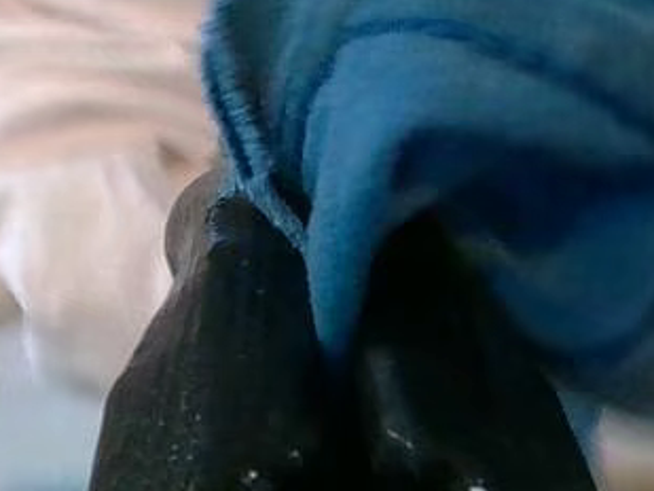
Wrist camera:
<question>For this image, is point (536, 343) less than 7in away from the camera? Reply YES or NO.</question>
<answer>YES</answer>
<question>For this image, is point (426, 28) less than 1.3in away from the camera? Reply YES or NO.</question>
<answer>NO</answer>
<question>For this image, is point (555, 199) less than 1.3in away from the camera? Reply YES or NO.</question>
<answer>NO</answer>
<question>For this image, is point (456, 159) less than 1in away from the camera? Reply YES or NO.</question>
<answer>NO</answer>
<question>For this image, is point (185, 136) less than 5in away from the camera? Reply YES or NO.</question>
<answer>NO</answer>
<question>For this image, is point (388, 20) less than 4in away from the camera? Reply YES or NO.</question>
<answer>YES</answer>
